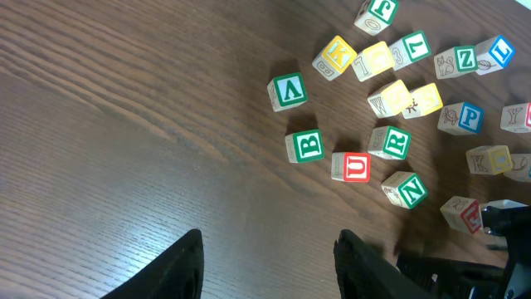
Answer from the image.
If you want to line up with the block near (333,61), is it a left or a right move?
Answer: right
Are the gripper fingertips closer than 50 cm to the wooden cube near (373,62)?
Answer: yep
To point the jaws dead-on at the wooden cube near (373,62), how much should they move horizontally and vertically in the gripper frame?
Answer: 11.3 cm right and 3.0 cm up
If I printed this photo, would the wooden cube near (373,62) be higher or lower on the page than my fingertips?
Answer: higher
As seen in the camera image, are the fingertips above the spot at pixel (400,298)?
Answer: yep
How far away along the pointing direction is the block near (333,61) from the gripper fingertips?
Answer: 22.0 cm
